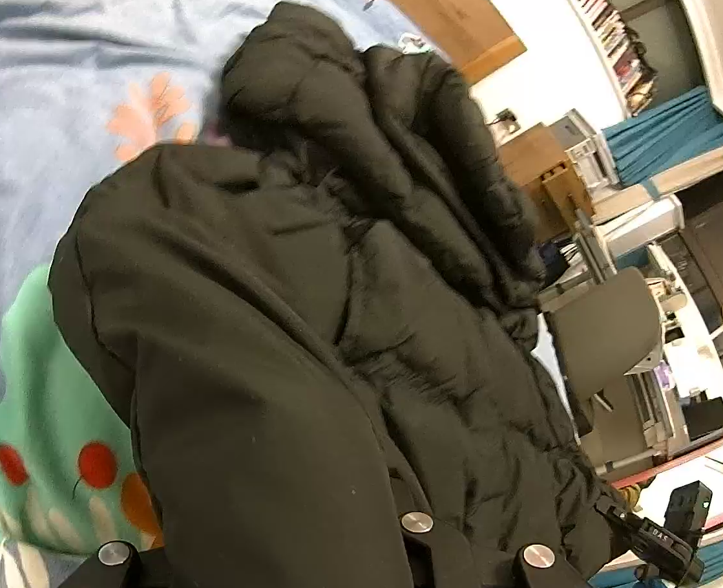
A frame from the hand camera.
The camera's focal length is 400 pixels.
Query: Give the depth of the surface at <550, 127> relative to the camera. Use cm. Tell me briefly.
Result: 198.6 centimetres.
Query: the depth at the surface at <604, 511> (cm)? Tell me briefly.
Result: Estimated at 35.7 centimetres.
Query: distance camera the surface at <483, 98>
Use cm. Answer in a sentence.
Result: It's 192.3 centimetres away.
